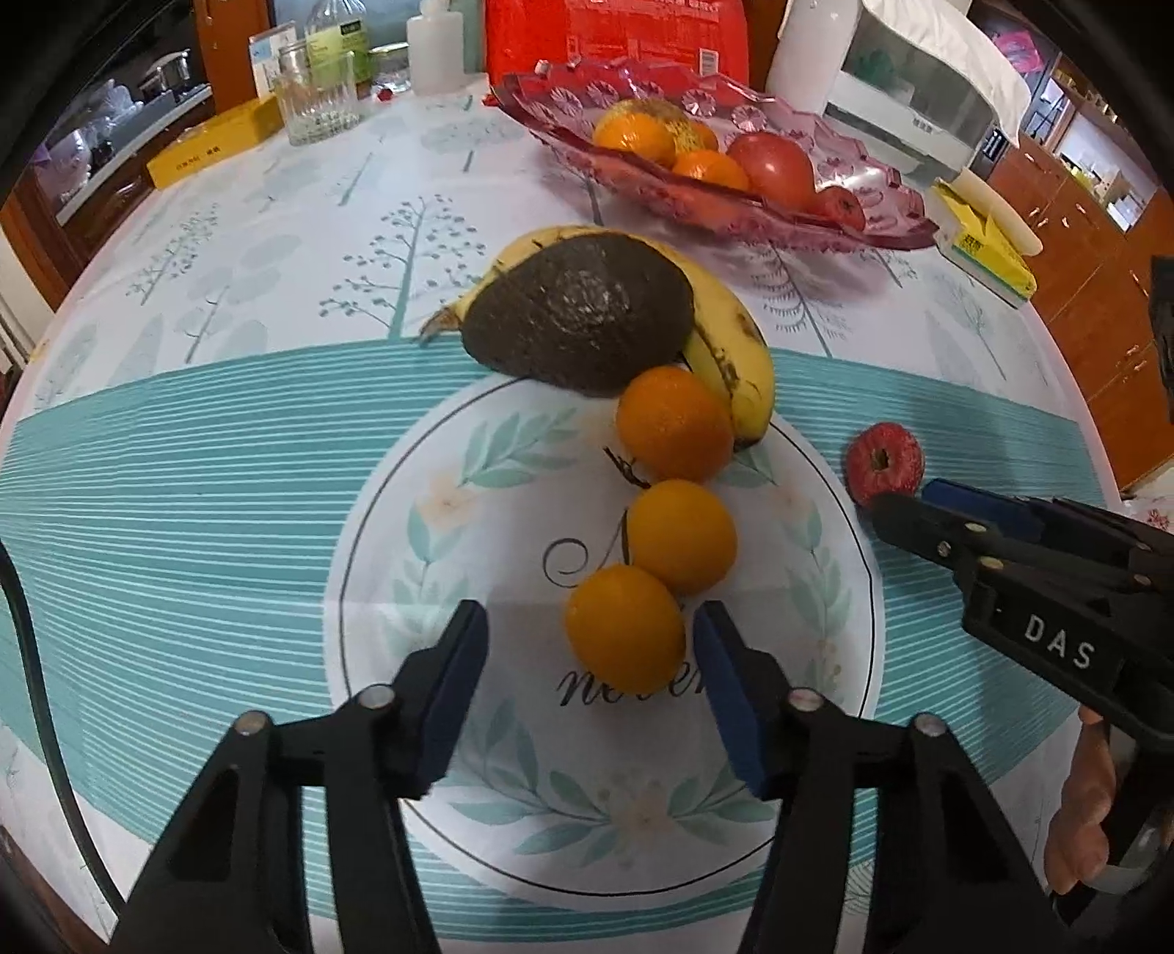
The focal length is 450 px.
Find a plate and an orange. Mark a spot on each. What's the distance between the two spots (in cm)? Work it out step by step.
Plate: at (588, 796), depth ~ 11.6 cm
Orange: at (625, 627), depth ~ 11.2 cm
Gap in the image plane ~ 5.8 cm
Depth gap = 11.6 - 11.2 = 0.4 cm
Straight-line distance = sqrt(gap in the image plane**2 + depth gap**2) = sqrt(5.8**2 + 0.4**2) = 5.8 cm
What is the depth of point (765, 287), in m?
0.214
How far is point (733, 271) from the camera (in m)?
0.215
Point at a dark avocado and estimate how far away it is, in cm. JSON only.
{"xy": [596, 310], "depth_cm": 13.3}
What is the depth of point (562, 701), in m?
0.127
